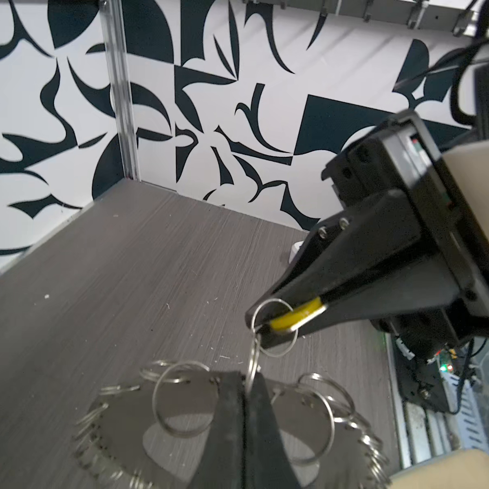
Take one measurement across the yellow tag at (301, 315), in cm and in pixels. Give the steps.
True size ≈ 2.2 cm
Opposite edges: (273, 330), (323, 304)
Apparent size = sqrt((323 - 273)^2 + (330 - 304)^2) = 56 px
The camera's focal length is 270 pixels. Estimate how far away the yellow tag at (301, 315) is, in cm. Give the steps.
Depth = focal length * true size / apparent size = 270 * 2.2 / 56 = 10.6 cm
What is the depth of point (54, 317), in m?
0.46
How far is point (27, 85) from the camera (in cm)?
50.7
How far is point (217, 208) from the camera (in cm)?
74.6
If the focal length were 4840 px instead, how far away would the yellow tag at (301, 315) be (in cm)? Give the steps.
Depth = focal length * true size / apparent size = 4840 * 2.2 / 56 = 190.1 cm
